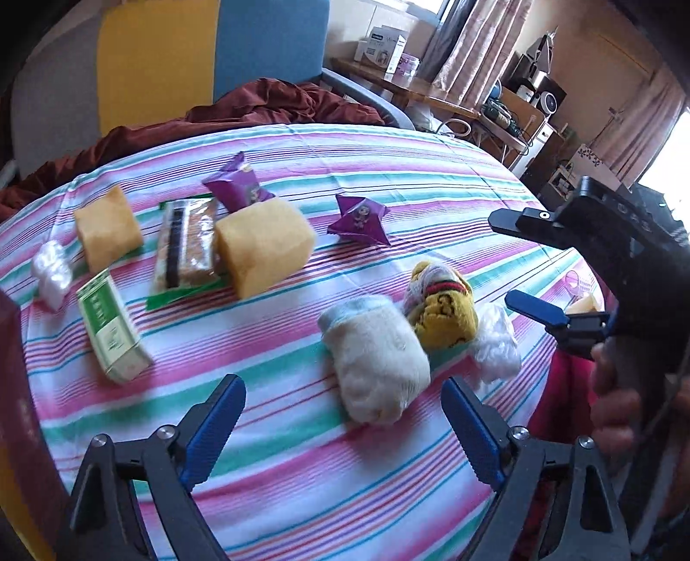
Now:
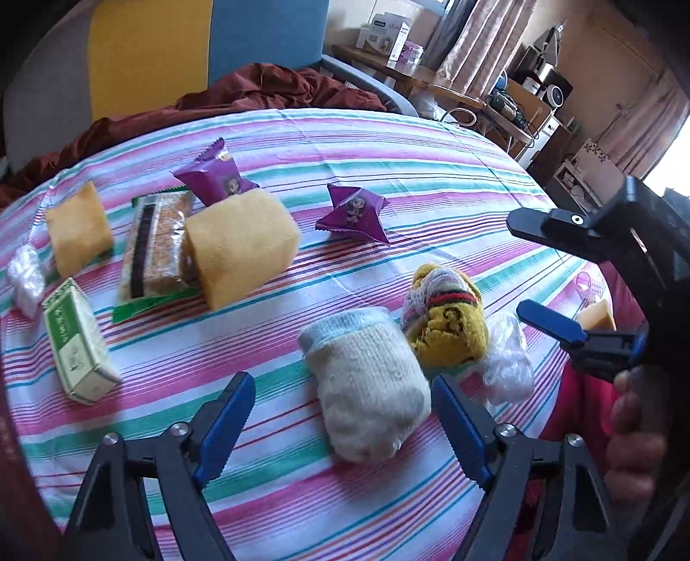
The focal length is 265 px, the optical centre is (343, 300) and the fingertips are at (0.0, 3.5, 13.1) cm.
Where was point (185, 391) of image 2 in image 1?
[217, 369]
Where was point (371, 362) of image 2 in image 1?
[380, 335]
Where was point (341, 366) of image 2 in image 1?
[355, 339]
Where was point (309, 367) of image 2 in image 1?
[327, 344]
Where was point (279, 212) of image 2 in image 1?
[297, 217]
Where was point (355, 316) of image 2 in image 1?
[365, 301]
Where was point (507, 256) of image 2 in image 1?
[497, 257]
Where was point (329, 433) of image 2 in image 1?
[345, 400]
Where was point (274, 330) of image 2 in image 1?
[296, 317]
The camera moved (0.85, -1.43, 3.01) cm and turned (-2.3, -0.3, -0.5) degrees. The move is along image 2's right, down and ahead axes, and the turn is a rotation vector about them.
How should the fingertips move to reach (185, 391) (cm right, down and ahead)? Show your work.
Same point in image 1: (217, 369)
Lens distortion: too large to triangulate
Estimated depth ≈ 12.5 cm
Right of the camera ≈ -9.0 cm
Down from the camera ≈ 5.2 cm
From the fingertips = (right, down, depth) − fingertips = (-9.0, 5.2, 12.5) − (0.0, 3.5, 13.1) = (-9.0, 1.7, -0.6) cm
If I closed now, would that point be between the fingertips? no
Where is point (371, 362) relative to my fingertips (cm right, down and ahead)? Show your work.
Same point in image 1: (380, 335)
Lens distortion: small
Corrected for the turn = (380, 335) rotated by (2.3, 0.3, 0.5) degrees = (381, 325)
Shift in y = 325 − 362 = -37 px
Pixels from centre = 325 − 300 = 25 px
Depth = (focal length × move down − pixels from centre × move ahead) / shift = (265 × (-1.43) − 25 × 3.01) / (-37) = (-378.95 − 75.25) / (-37) = -454.2 / (-37) = 12.3 cm
Right of the camera = (x − centre x) × depth / focal length = (371 − 343) × 12.3 / 265 = 1.3 cm
Down from the camera = (y − centre y) × depth / focal length = (362 − 300) × 12.3 / 265 = 2.9 cm
From the fingertips = (right, down, depth) − fingertips = (1.3, 2.9, 12.3) − (0.0, 3.5, 13.1) = (1.3, -0.6, -0.8) cm
If I closed now, would that point be between the fingertips? yes
